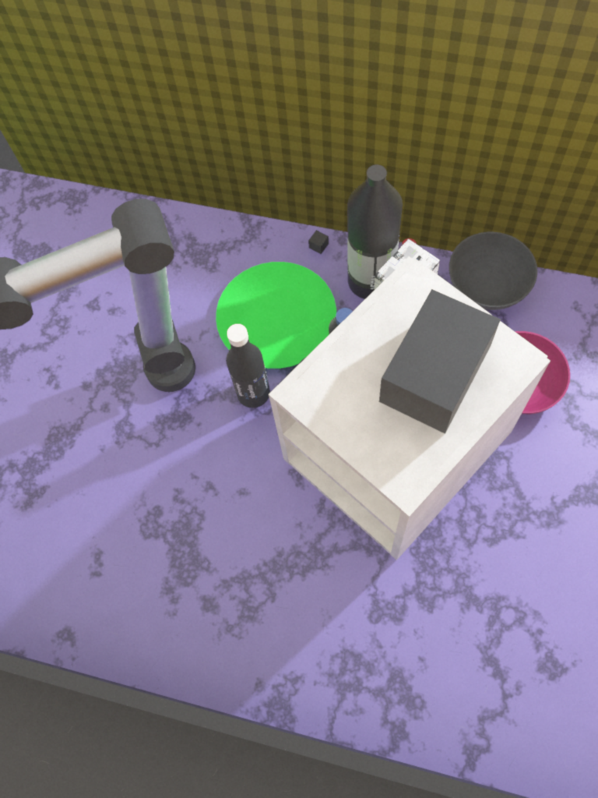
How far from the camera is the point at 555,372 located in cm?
139.0

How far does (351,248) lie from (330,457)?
1.242 feet

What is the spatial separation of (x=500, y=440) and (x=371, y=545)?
273 millimetres

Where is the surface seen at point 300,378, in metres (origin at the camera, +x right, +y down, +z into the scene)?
(0.002, -0.029, 1.122)

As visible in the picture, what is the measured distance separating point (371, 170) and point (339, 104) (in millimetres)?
492

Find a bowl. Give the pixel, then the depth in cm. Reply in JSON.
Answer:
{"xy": [493, 270], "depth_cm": 149.4}

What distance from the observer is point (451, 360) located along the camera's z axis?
1.032 m

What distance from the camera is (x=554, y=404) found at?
1.336 m

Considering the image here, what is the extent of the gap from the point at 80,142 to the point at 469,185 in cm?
95.8

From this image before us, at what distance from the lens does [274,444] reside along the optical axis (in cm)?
139.0

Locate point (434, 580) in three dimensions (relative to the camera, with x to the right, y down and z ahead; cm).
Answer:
(21.8, 29.1, 128.6)

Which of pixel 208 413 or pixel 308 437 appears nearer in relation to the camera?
pixel 308 437

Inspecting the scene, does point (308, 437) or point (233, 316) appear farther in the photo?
point (233, 316)

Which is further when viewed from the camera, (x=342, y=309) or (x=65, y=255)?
(x=342, y=309)

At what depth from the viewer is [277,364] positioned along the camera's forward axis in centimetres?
143.1

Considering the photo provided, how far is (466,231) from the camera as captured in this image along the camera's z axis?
6.300 feet

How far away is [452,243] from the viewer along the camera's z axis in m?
1.981

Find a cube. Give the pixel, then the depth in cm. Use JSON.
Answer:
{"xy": [318, 241], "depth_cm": 151.0}

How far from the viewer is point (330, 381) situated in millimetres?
1117
